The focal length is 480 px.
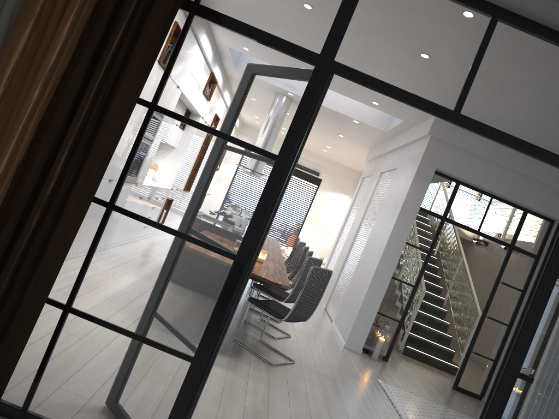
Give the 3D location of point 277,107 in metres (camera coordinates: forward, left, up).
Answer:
(2.31, 0.01, 0.43)

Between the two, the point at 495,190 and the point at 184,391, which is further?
the point at 495,190

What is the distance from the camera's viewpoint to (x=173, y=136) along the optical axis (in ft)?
7.55

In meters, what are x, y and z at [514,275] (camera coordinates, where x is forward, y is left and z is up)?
(6.73, -3.27, -1.10)

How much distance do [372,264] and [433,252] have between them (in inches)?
173

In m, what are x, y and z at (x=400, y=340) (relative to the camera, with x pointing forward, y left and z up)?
(7.94, -1.99, -2.35)

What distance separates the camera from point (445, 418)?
16.7ft

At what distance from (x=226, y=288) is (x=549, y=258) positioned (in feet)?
5.09

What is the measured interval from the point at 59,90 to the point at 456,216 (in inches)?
230

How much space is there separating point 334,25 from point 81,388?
82.6 inches

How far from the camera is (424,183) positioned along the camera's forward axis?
652 cm

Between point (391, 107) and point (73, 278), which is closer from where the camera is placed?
point (73, 278)

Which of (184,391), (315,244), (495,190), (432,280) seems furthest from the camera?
(315,244)

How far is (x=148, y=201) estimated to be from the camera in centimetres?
230

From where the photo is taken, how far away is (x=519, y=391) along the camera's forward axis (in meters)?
2.32

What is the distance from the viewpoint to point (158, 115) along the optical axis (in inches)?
90.6

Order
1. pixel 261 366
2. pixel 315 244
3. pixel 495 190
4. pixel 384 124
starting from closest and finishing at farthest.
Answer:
pixel 261 366, pixel 495 190, pixel 384 124, pixel 315 244

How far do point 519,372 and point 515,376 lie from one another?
0.03 metres

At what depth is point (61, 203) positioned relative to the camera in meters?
1.96

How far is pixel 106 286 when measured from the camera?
2287 millimetres

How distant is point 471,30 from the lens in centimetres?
234

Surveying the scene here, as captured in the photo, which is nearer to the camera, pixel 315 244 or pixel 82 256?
pixel 82 256

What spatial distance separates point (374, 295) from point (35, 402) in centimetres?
487
